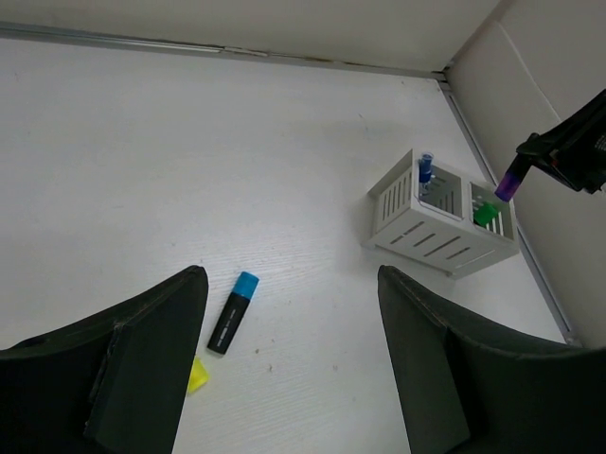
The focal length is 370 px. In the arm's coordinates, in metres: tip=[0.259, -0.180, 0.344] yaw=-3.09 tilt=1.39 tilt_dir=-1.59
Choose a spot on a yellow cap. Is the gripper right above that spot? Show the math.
Yellow cap: at (199, 377)
Spot straight below the gripper: (194, 374)
Gap right in the picture ≈ 0.004 m
Gap up in the picture ≈ -0.005 m
Picture right, in the arm's axes = (cos(yaw), sin(yaw)) = (cos(-3.09), sin(-3.09)) = (-0.999, -0.052)
Picture up, in the arm's axes = (-sin(yaw), cos(yaw)) = (0.052, -0.999)
Move = gap right × picture right + gap up × picture up = 0.004 × (-0.999, -0.052) + (-0.005) × (0.052, -0.999) = (-0.004, 0.005) m
Target = tip + move = (0.259, -0.180) + (-0.004, 0.005) = (0.255, -0.175) m
Length of the move = √((-0.004)² + 0.005²) = 0.006 m
Lined up (within 0.02 m)? 0.006 < 0.02, so yes
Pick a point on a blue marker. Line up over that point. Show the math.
Blue marker: at (232, 314)
Spot straight below the gripper: (194, 374)
Gap right in the picture ≈ 0.035 m
Gap up in the picture ≈ 0.068 m
Picture right, in the arm's axes = (cos(yaw), sin(yaw)) = (cos(-3.09), sin(-3.09)) = (-0.999, -0.052)
Picture up, in the arm's axes = (-sin(yaw), cos(yaw)) = (0.052, -0.999)
Move = gap right × picture right + gap up × picture up = 0.035 × (-0.999, -0.052) + 0.068 × (0.052, -0.999) = (-0.031, -0.070) m
Target = tip + move = (0.259, -0.180) + (-0.031, -0.070) = (0.228, -0.250) m
Length of the move = √((-0.031)² + (-0.070)²) = 0.077 m
Lined up before the move (within 0.02 m)? 0.077 ≥ 0.02, so no
